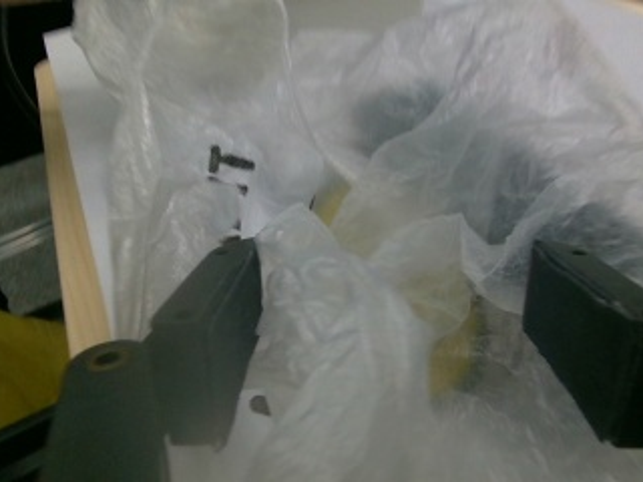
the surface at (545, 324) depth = 3.5 inches
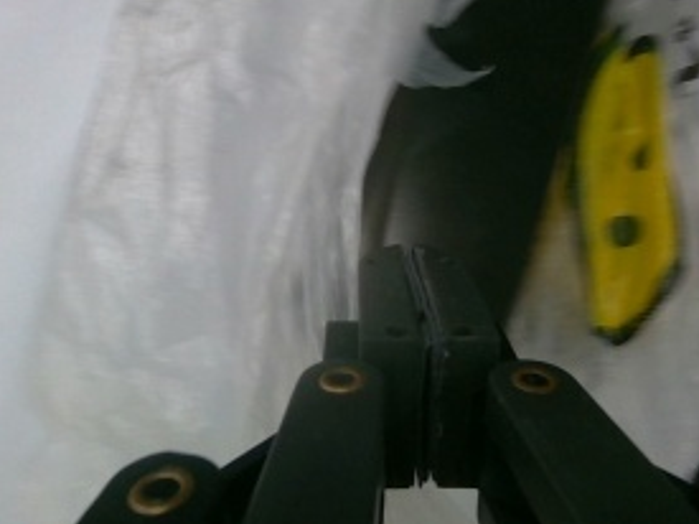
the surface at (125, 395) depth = 7.0 inches
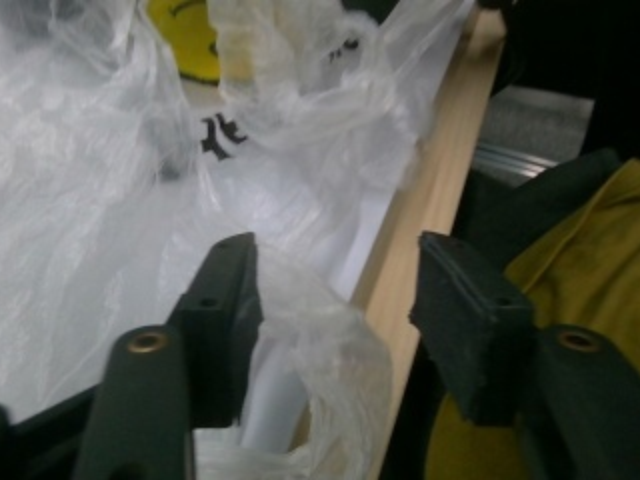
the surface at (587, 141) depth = 17.7 inches
